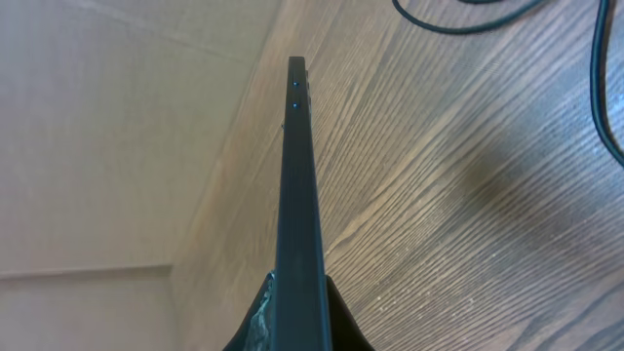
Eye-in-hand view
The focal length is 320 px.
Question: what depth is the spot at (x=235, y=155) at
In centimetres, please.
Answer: 63.5 cm

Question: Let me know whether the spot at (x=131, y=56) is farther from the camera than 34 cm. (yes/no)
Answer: Yes

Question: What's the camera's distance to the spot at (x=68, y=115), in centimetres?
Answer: 52.7 cm

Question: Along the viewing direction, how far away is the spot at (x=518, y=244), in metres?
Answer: 0.232 m

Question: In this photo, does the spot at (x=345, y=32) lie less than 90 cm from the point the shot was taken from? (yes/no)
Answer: Yes

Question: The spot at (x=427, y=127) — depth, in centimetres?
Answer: 29.6 cm

